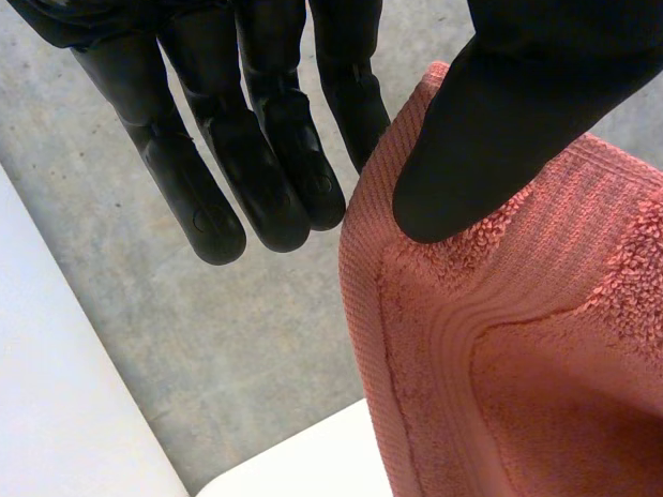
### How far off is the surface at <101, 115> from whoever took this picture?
64.7 centimetres.

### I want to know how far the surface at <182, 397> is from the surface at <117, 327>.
15.6 centimetres.

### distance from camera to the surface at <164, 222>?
66.7 centimetres.

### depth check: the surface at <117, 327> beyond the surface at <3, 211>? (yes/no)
Yes.

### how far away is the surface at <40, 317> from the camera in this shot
54.0 centimetres.

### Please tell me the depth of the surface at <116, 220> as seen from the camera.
65.8 centimetres.

